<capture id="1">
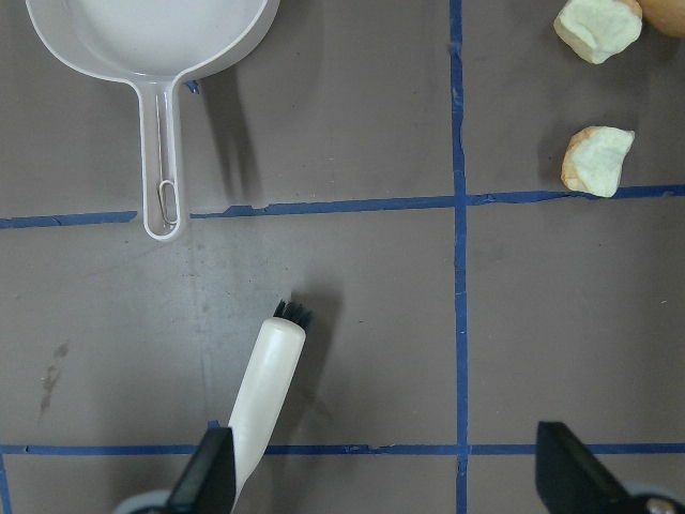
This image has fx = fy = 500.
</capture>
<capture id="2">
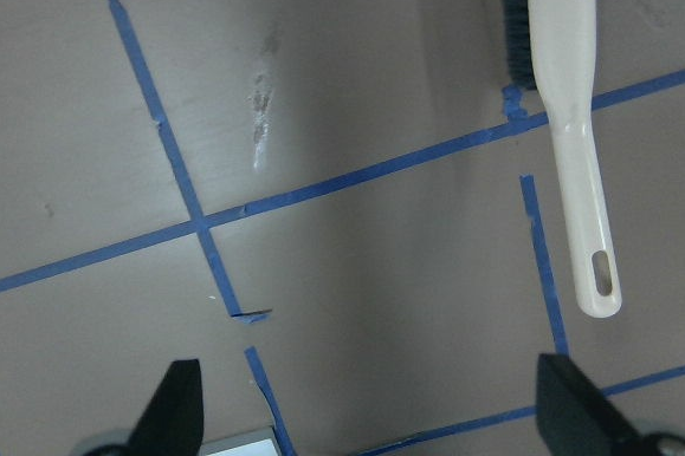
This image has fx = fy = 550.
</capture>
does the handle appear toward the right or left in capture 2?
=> right
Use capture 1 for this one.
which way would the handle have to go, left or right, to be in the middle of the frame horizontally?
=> right
